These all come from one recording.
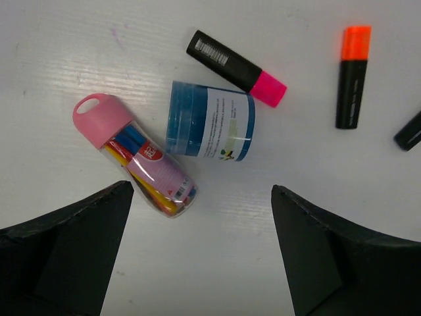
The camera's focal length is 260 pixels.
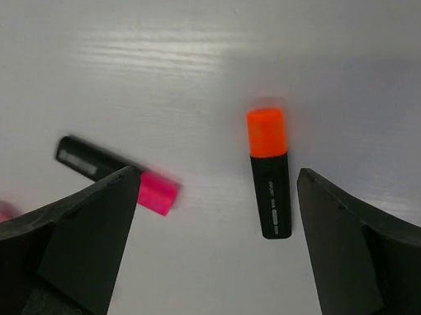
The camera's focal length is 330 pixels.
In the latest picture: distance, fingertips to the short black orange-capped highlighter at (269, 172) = 9.4 centimeters
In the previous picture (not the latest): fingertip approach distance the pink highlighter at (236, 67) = 14.4 centimeters
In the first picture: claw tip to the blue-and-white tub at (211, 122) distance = 7.4 centimeters
